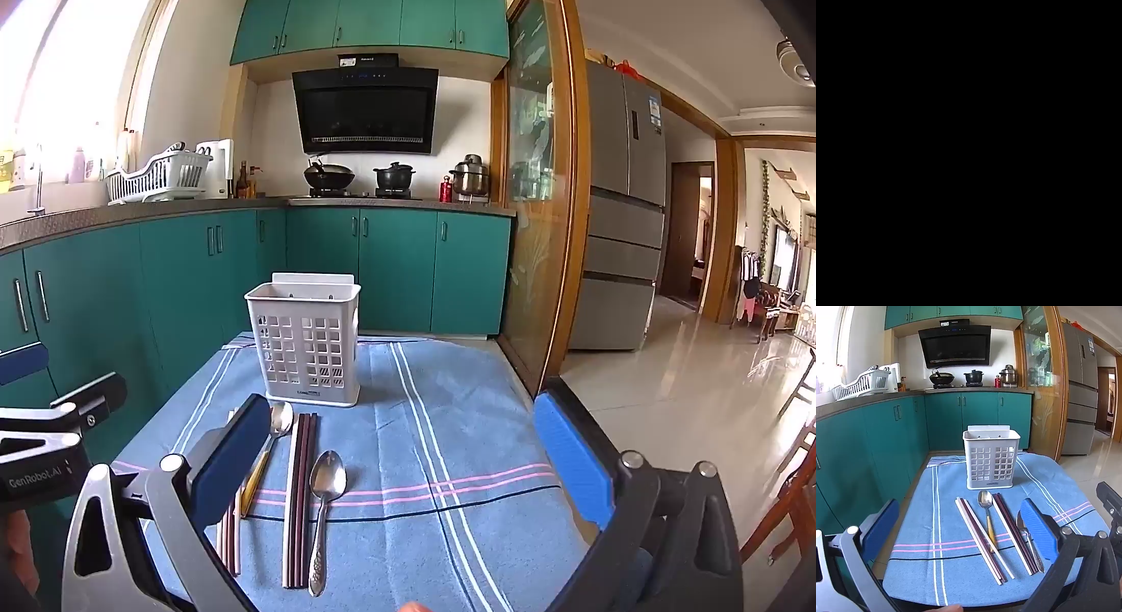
Input: I'm trying to figure out if point (983, 536) or the perforated white caddy at (991, 460) is closer to the camera. Which?
Output: Point (983, 536).
Input: I'm trying to figure out if point (921, 393) or point (989, 432) is closer to the camera. Which?
Output: Point (989, 432).
Input: I'm trying to figure out if point (1079, 465) or point (939, 532) is closer to the camera. Which?
Output: Point (939, 532).
Input: I'm trying to figure out if point (900, 473) or point (852, 519) is closer to the camera. Which?
Output: Point (852, 519).
Input: Roughly how far is the perforated white caddy at (991, 460) from point (921, 393) in the actual scene?
Output: 52.6 in.
